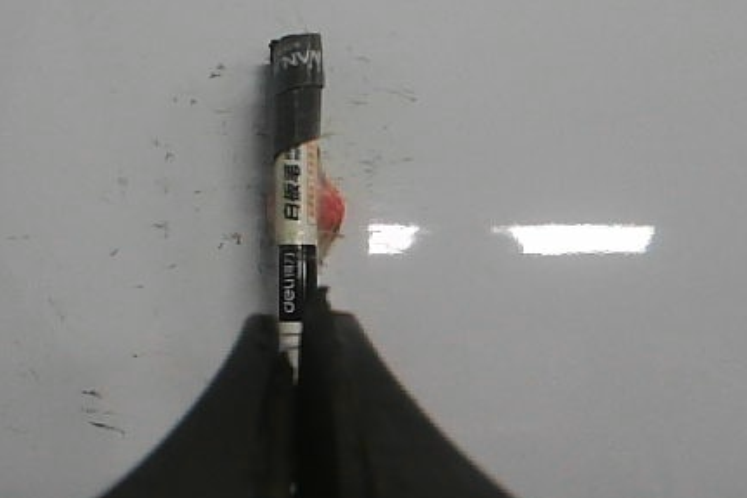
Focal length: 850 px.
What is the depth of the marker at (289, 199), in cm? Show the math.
True size ≈ 1.3 cm
Edge pixels: (272, 199), (317, 199)
Size in the image = 317 - 272 = 45 px
Distance from the camera = focal length · true size / size in the image = 850 · 1.3 / 45 = 24.6 cm
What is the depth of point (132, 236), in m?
0.34
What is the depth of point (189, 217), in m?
0.34
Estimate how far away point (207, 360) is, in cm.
33.7
